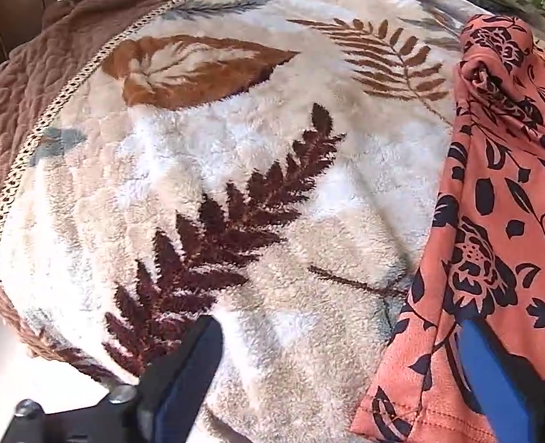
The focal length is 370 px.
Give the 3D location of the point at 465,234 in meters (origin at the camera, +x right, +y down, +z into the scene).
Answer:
(0.110, 0.008, 0.189)

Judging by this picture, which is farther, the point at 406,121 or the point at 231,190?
the point at 406,121

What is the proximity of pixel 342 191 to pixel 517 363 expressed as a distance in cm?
15.2

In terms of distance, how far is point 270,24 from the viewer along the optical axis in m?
0.326

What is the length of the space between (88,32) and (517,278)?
426mm

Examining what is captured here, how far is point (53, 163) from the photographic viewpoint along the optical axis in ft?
0.717

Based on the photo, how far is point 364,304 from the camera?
18.1 centimetres

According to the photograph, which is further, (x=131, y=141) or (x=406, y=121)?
(x=406, y=121)

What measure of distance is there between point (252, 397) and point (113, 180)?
14.9 centimetres

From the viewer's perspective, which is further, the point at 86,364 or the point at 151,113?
the point at 151,113

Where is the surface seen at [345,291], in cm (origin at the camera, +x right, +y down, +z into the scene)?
(3.7, 3.6, 18.4)

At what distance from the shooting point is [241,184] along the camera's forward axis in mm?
213

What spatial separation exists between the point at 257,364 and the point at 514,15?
0.661 m

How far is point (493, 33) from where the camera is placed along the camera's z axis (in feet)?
0.985

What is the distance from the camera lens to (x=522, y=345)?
0.160 m

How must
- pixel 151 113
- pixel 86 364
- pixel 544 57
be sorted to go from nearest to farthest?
pixel 86 364 → pixel 151 113 → pixel 544 57

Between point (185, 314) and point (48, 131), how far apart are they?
176mm

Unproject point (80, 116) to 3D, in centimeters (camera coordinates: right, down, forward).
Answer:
(-14.5, -7.5, 23.6)

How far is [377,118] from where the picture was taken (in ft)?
0.818

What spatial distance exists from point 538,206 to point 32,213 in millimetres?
354

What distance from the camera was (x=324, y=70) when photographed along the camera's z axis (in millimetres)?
279

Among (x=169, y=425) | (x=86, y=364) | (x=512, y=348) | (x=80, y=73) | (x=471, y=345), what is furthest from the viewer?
(x=80, y=73)

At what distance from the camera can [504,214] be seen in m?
0.204
